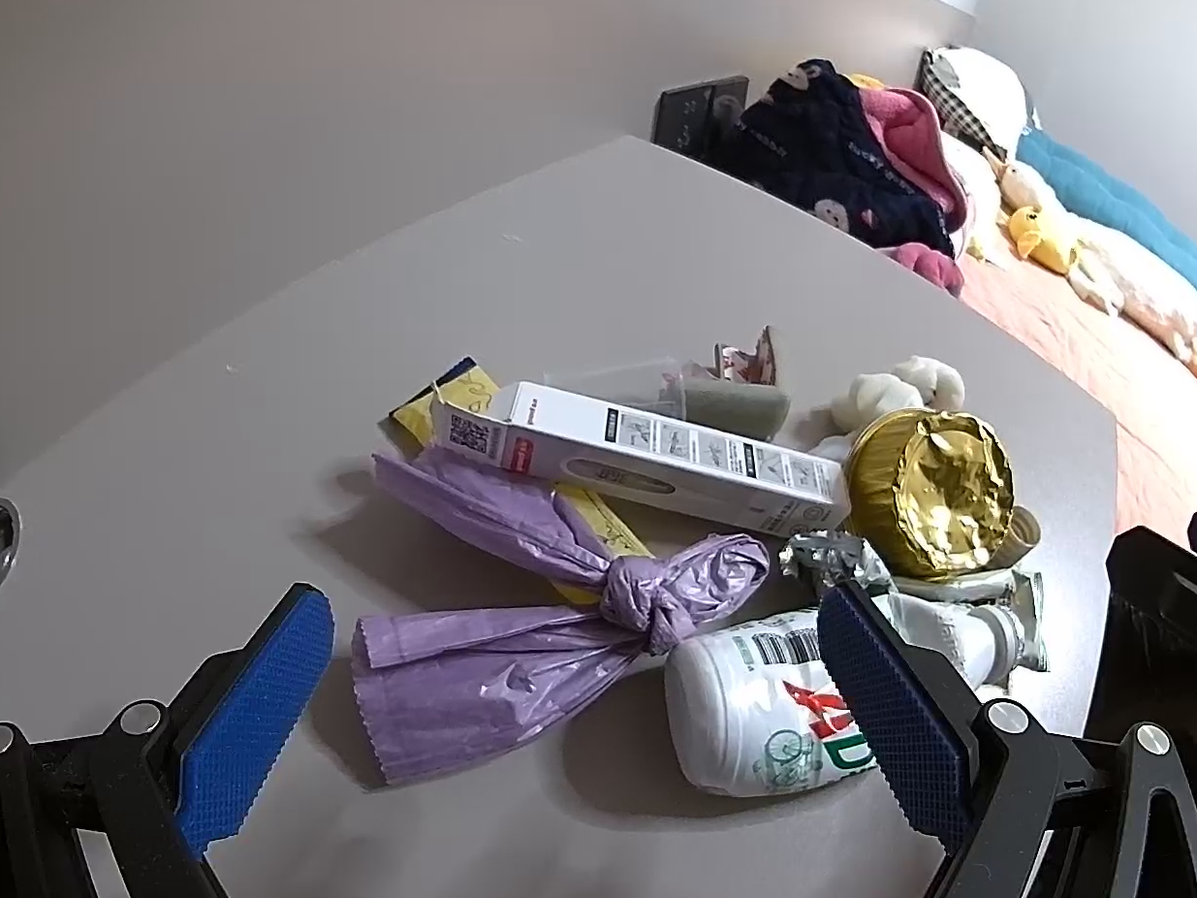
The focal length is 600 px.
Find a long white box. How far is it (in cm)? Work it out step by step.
Pixel: (633, 456)
Edges: (628, 500), (650, 412)
Apparent size = sqrt((650 - 628)**2 + (500 - 412)**2) = 91 px
Real size ~ 3.5 cm
Depth = focal length * real size / apparent size = 600 * 3.5 / 91 = 23.1 cm
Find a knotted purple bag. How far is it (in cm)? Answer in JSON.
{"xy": [536, 625], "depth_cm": 18.0}
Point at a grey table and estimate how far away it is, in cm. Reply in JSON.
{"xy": [169, 440], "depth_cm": 24.5}
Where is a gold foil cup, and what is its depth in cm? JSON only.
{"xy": [940, 493], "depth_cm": 20.7}
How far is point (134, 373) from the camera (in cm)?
26.4
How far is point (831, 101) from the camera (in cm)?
49.8
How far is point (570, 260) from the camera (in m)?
0.359
